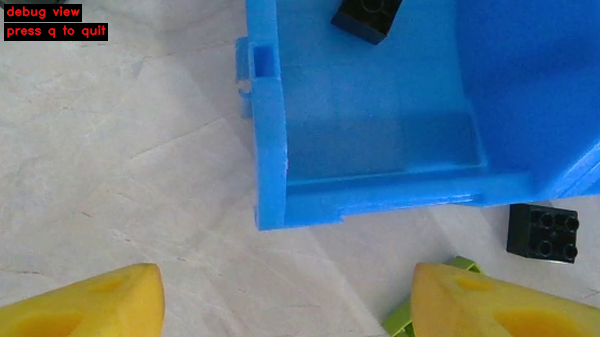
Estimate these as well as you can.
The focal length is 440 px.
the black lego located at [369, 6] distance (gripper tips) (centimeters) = 20
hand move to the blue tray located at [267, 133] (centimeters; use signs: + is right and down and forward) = [-1, 0, 7]
